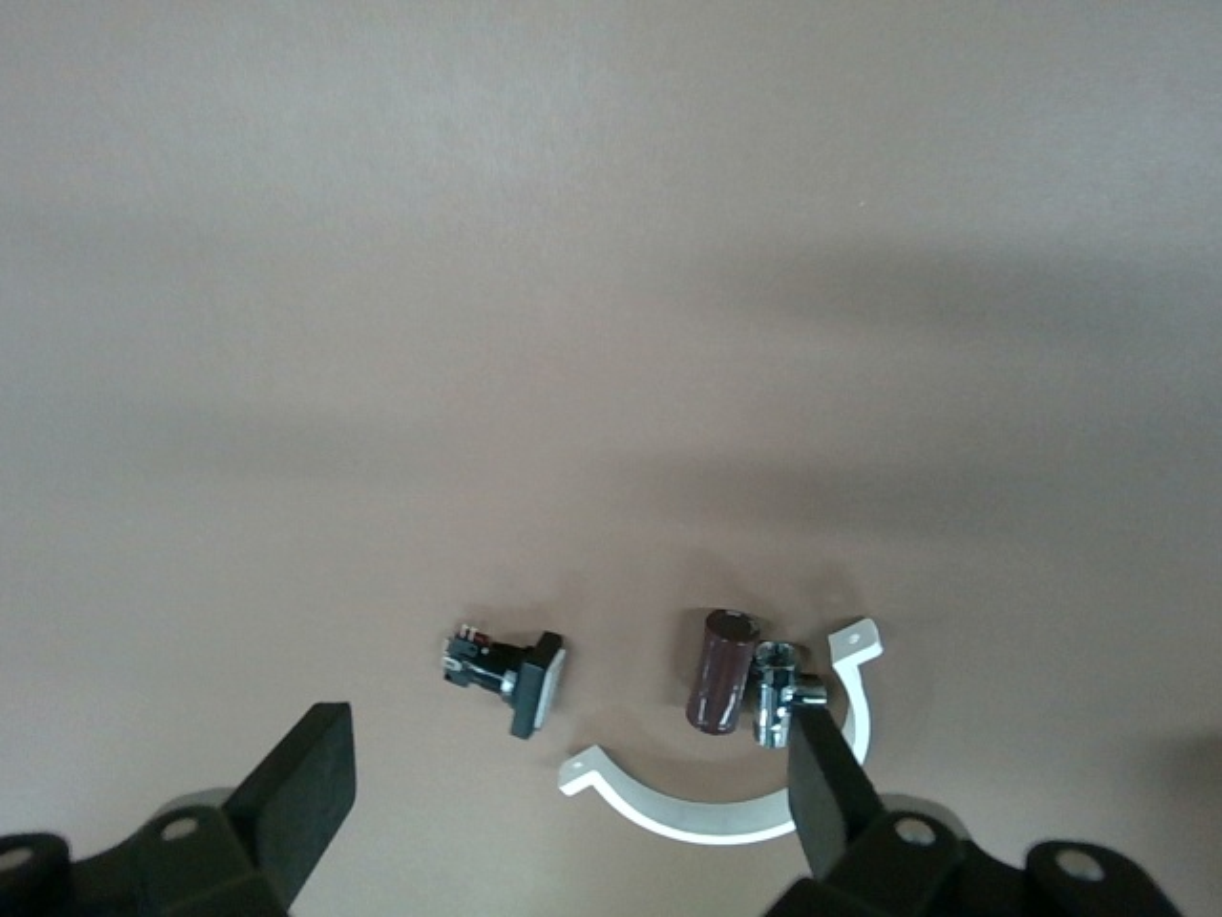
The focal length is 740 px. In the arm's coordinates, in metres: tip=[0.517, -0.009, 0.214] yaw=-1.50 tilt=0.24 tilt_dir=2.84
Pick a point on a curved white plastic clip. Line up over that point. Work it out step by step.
Curved white plastic clip: pixel (680, 820)
Going straight down, the gripper lands at: (634, 456)
Error right in the picture: about 0.024 m
Error up in the picture: about -0.219 m
Picture right, in the arm's axes = (cos(yaw), sin(yaw)) = (cos(-1.50), sin(-1.50)) = (0.071, -0.997)
Picture up, in the arm's axes = (-sin(yaw), cos(yaw)) = (0.997, 0.071)
Move = error right * picture right + error up * picture up = 0.024 * (0.071, -0.997) + (-0.219) * (0.997, 0.071) = (-0.217, -0.039) m
Goal = tip + move = (0.517, -0.009) + (-0.217, -0.039) = (0.300, -0.048) m
Distance to move = sqrt((-0.217)^2 + (-0.039)^2) = 0.220 m
Lined up before the move (within 0.02 m)? 0.220 >= 0.02, so no
